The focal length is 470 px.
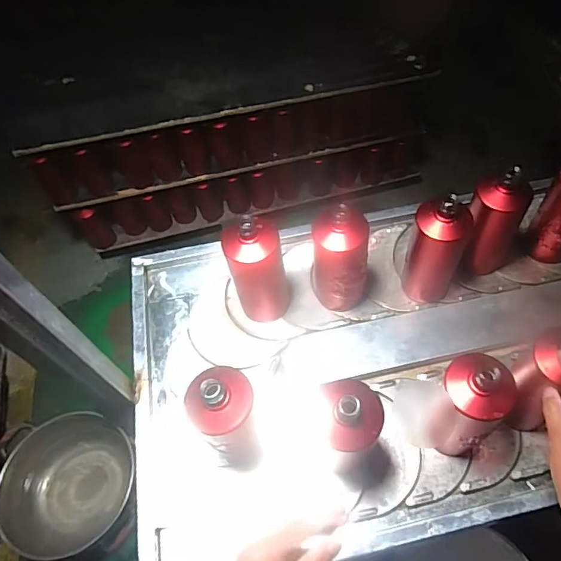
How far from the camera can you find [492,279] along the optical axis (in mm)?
786

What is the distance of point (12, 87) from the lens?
136.0cm

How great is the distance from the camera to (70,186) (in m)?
1.469

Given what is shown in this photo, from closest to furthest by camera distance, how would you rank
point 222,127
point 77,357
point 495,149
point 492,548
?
point 77,357 < point 492,548 < point 222,127 < point 495,149

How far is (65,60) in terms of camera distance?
1.439m

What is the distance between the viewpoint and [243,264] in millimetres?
694

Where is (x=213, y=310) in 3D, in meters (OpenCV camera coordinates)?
(-0.113, 0.051, 0.820)

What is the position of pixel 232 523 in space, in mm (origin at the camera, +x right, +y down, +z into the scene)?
(-67, 341, 666)

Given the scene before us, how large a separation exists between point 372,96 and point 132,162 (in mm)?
747

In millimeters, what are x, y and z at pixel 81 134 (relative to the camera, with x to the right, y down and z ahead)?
(-520, -384, 1291)

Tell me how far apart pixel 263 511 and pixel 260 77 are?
1204 mm

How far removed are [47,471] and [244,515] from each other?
0.820 metres

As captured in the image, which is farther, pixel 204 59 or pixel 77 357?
pixel 204 59

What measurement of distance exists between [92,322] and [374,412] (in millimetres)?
1360

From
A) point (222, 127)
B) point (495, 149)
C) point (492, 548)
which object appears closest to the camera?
point (492, 548)

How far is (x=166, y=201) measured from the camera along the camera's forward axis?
1604mm

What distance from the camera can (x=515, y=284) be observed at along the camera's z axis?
78.1cm

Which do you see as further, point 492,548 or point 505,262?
point 492,548

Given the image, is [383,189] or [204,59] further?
[383,189]

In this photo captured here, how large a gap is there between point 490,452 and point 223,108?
1059 millimetres

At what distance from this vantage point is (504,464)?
0.633 meters

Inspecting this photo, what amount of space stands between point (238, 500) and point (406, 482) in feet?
0.791

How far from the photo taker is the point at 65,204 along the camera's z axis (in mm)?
1479
